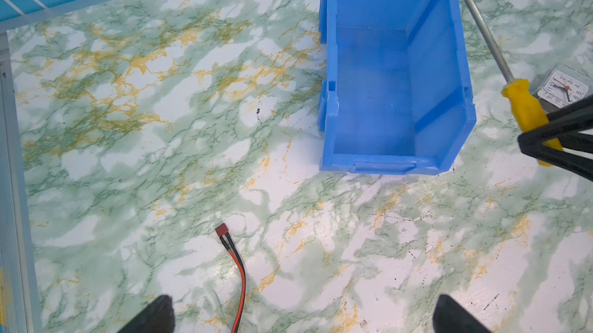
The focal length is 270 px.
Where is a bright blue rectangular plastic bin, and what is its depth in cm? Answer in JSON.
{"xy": [398, 112], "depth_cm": 39.1}
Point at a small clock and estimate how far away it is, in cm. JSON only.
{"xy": [564, 87], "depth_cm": 38.4}
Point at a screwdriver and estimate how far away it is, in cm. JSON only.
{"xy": [528, 110], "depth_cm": 20.0}
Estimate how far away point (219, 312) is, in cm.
32.5
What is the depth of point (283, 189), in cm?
36.2
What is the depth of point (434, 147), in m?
0.331
